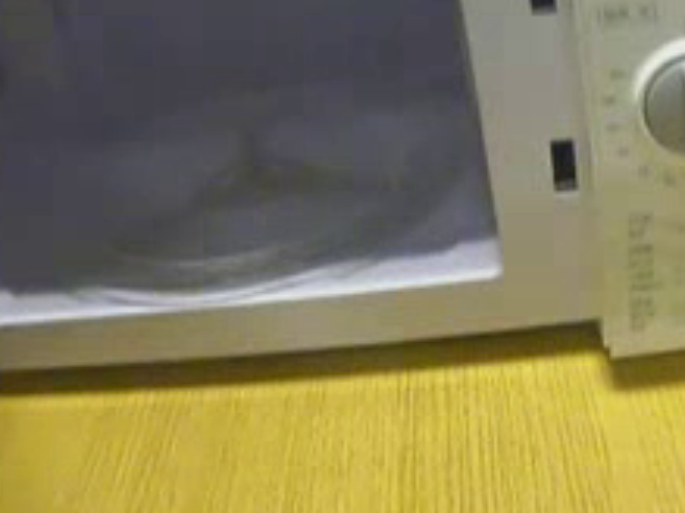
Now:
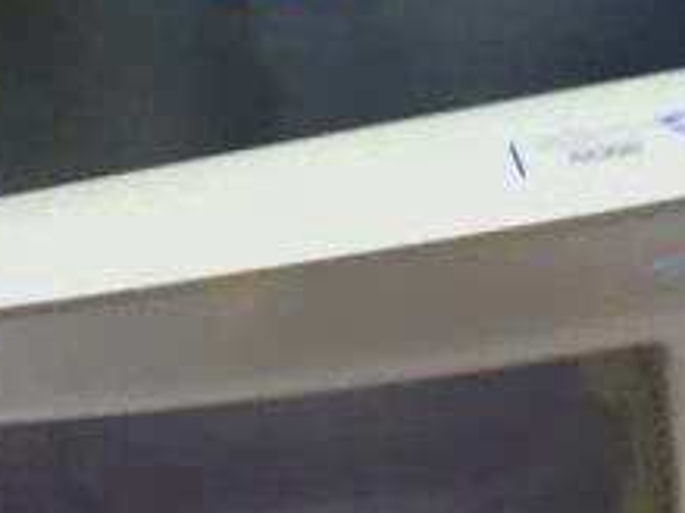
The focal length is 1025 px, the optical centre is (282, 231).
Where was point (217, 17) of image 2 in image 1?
out of view
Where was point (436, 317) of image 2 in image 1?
out of view
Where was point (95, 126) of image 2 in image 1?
out of view
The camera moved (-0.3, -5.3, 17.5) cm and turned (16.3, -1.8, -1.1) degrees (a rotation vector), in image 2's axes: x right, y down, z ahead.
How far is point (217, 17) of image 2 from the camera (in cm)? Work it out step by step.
Same point in image 1: out of view, so can't triangulate
Depth ≈ 55.2 cm
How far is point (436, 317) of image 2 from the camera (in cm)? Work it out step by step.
Same point in image 1: out of view, so can't triangulate
Depth ≈ 17.5 cm
